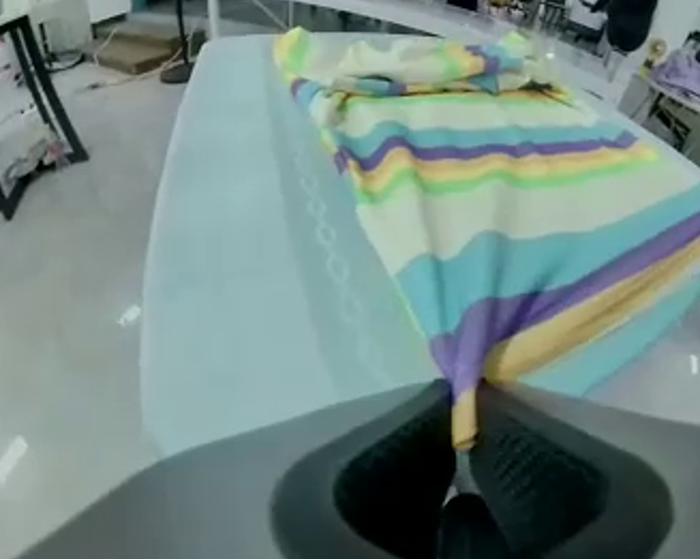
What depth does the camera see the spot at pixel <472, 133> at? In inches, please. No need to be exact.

10 inches.

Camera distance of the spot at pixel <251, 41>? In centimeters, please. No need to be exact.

46 centimeters.

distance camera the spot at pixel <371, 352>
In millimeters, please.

147 millimeters.

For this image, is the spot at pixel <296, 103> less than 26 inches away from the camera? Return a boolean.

True

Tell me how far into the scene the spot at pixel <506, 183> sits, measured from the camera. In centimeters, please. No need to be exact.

21 centimeters.

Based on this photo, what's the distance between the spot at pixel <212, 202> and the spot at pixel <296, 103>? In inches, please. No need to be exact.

6 inches.

